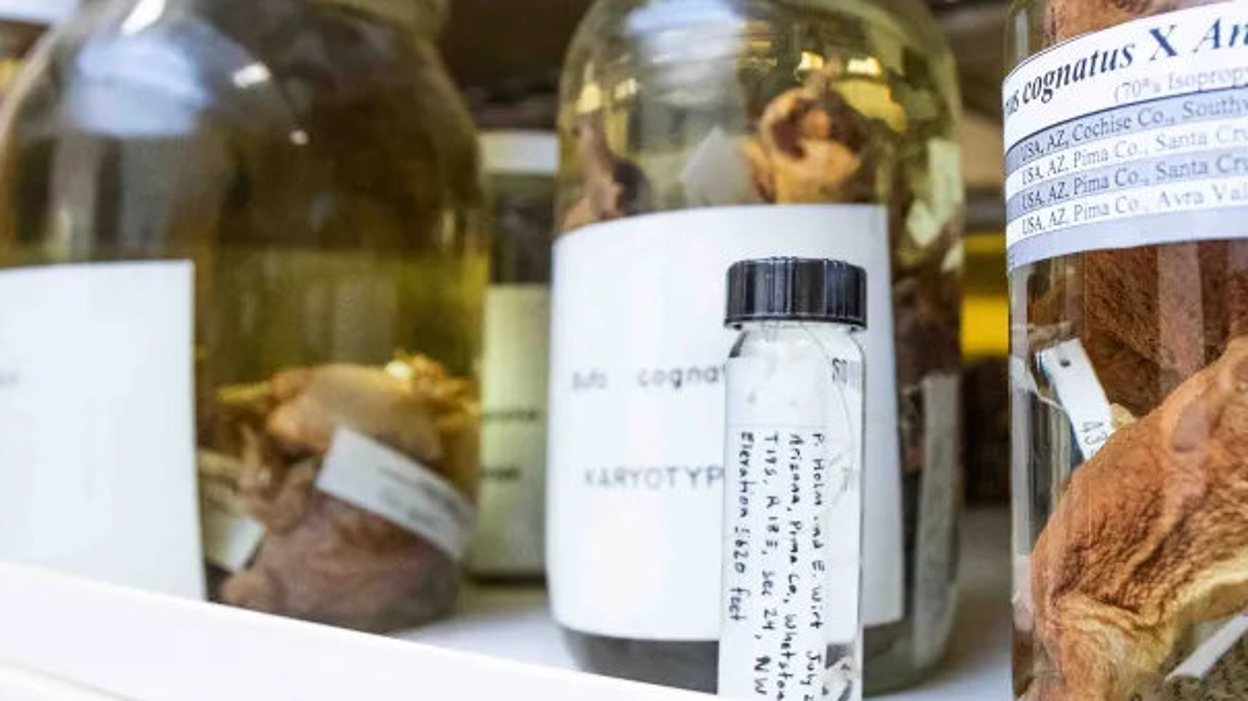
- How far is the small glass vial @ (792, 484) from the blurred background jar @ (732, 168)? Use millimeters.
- 85 mm
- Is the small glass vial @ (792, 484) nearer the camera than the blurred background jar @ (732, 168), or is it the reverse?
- The small glass vial
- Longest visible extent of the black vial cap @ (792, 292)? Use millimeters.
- 25 mm
